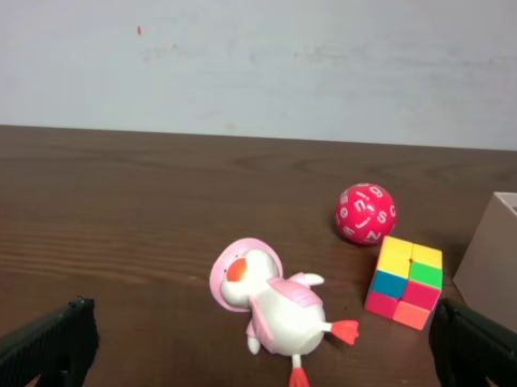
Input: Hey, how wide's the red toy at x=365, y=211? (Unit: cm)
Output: Around 6 cm, I'd say.
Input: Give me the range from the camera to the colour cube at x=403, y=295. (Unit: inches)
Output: It's 11 in away.
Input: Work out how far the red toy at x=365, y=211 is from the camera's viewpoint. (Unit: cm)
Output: About 34 cm.
